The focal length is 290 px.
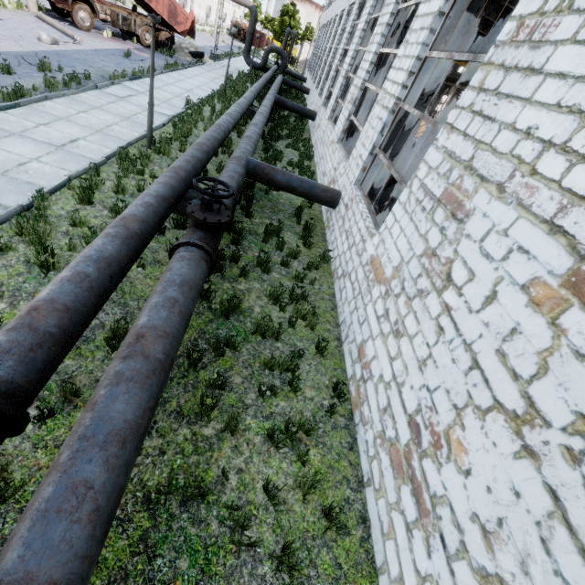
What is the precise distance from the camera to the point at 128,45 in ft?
66.6

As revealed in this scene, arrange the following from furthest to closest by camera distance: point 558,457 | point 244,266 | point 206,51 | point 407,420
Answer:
point 206,51 → point 244,266 → point 407,420 → point 558,457

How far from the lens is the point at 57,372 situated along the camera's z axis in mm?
3756

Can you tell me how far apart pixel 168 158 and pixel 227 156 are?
258 cm

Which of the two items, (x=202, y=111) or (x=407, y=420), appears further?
(x=202, y=111)

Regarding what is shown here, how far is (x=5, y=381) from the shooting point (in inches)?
95.0

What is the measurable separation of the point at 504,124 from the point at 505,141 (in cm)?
26

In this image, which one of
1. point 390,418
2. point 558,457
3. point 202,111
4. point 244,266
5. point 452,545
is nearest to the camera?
point 558,457

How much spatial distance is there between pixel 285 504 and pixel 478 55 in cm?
690

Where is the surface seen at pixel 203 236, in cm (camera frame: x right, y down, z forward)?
(-146, -92, 478)

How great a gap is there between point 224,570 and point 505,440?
2.97 meters

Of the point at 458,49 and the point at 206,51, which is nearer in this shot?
the point at 458,49

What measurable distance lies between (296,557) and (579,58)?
5.59 meters

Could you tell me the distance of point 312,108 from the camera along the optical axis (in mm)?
23125

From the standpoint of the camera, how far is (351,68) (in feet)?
44.3

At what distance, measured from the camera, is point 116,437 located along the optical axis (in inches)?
93.8

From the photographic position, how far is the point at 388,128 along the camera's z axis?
7152 mm

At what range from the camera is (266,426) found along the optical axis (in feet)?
13.7

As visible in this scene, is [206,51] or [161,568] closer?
[161,568]

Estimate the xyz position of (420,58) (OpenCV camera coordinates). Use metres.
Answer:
(2.77, -5.06, 6.31)

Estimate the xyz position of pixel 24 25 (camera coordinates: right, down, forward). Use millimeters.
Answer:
(-13722, -13675, 14961)

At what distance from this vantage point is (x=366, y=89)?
10320mm

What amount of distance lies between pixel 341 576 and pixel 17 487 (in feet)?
11.3
